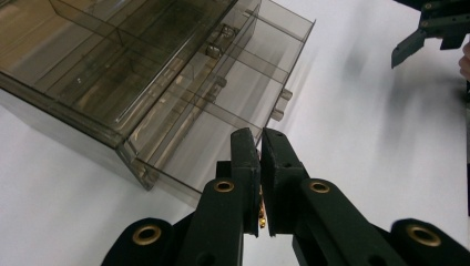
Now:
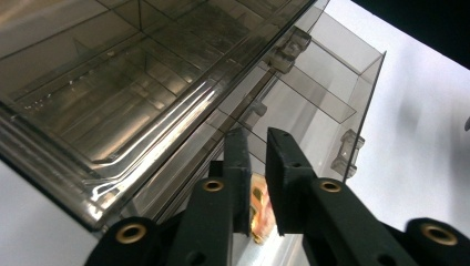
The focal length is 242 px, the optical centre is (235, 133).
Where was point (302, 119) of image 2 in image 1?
[259, 83]
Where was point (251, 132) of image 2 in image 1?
[218, 99]
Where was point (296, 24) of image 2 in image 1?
[222, 22]
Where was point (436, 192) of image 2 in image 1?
[372, 124]
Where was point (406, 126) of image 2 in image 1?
[352, 75]
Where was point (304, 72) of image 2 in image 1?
[261, 43]
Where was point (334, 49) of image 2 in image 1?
[277, 22]
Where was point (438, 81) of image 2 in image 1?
[389, 29]
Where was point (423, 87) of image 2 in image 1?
[374, 37]
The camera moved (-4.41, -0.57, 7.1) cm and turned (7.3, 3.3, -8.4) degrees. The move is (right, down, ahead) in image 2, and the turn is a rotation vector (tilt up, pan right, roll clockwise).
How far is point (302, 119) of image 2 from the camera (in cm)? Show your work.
In image 1: (259, 83)
Lens distortion: small
Without the rotation = (259, 83) rotated by (-7.3, -3.3, 8.4) degrees = (249, 117)
Shift in x = 249 - 302 = -53 px
Pixels from centre = 249 - 235 = 14 px
Depth = (focal length * move right - pixels from centre * move ahead) / shift = (242 * (-4.41) - 14 * 7.1) / (-53) = (-1067.22 - 99.4) / (-53) = -1166.62 / (-53) = 22.0 cm
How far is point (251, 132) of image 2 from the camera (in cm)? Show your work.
In image 1: (218, 99)
Lens distortion: small
Without the rotation = (218, 99) rotated by (-7.3, -3.3, 8.4) degrees = (207, 127)
Shift in x = 207 - 251 = -44 px
Pixels from centre = 207 - 235 = -28 px
Depth = (focal length * move right - pixels from centre * move ahead) / shift = (242 * (-4.41) - (-28) * 7.1) / (-44) = (-1067.22 - (-198.8)) / (-44) = -868.42 / (-44) = 19.7 cm
